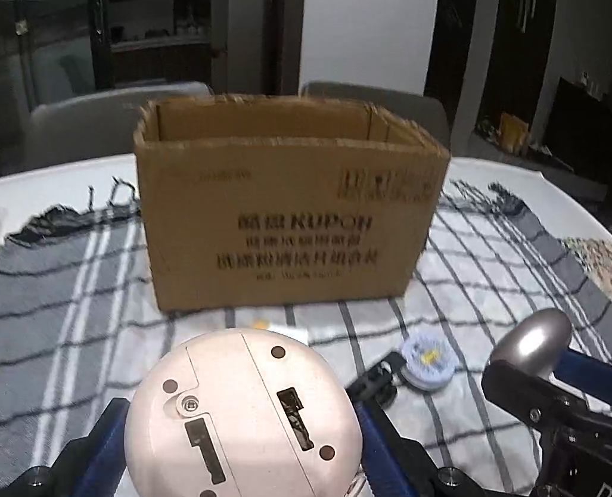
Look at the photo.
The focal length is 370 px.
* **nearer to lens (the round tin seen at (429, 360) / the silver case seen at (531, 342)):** The silver case.
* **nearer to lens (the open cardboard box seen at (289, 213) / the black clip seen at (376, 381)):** The black clip.
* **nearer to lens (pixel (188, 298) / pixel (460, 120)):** Pixel (188, 298).
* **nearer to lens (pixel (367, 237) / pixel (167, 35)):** Pixel (367, 237).
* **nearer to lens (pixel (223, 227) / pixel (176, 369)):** Pixel (176, 369).
